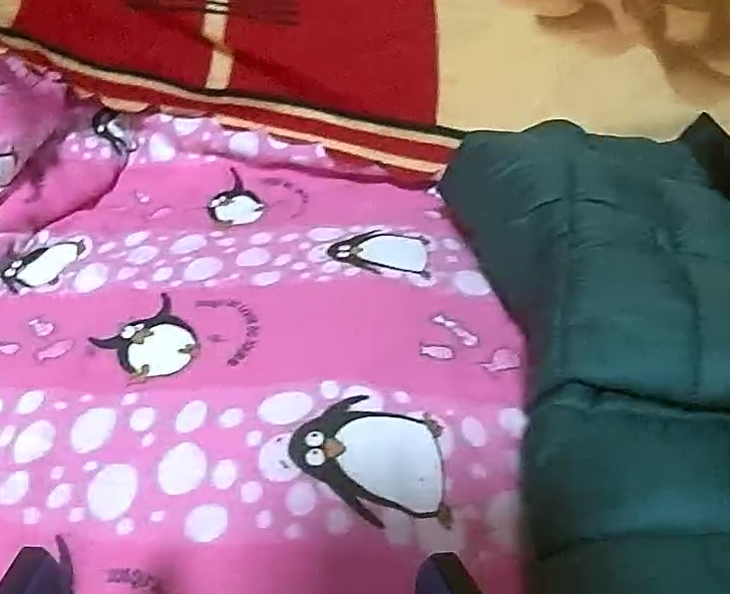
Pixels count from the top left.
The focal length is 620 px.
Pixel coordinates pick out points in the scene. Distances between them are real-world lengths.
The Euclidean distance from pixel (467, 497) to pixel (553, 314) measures 0.07 m.
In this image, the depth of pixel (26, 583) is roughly 0.08 m.
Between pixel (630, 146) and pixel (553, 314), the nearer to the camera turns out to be pixel (553, 314).
